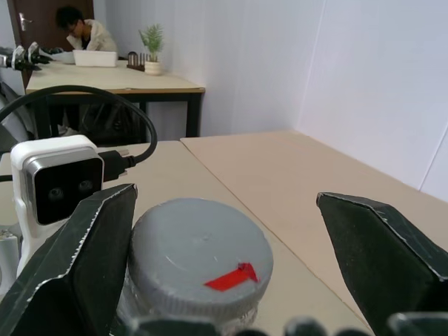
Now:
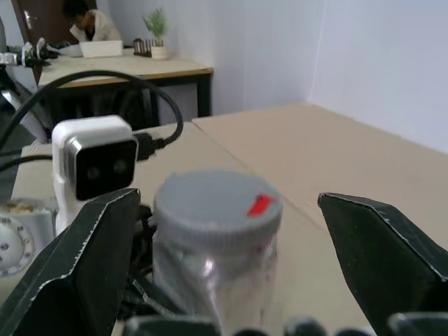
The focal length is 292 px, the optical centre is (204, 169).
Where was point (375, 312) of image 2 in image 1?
on the gripper
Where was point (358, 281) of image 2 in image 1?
on the gripper
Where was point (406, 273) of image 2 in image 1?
on the gripper
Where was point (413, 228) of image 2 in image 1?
on the gripper
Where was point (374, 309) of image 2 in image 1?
on the gripper
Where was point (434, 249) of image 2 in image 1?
on the gripper
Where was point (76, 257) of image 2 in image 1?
on the gripper
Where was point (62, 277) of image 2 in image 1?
on the gripper
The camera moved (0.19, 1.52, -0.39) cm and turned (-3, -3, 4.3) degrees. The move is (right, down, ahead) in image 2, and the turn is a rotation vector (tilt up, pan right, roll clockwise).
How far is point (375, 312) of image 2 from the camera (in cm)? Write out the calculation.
Same point in image 1: it moves with the camera, so can't triangulate
Depth by eye ~ 7.3 cm
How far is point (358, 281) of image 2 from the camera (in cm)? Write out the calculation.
Same point in image 1: it moves with the camera, so can't triangulate
Depth by eye ~ 8.0 cm
